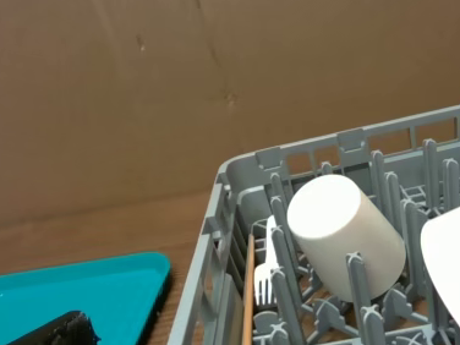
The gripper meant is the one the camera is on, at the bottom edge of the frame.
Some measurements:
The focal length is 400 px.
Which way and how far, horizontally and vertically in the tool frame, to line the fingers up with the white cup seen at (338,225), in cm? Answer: Right by 4.0 cm, down by 6.7 cm
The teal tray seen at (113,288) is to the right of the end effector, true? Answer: No
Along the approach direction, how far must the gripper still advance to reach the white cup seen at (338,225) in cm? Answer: 16.8 cm
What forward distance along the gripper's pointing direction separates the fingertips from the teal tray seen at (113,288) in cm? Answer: 29.7 cm
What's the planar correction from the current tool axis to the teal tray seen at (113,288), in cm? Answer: Left by 19.5 cm, down by 22.6 cm
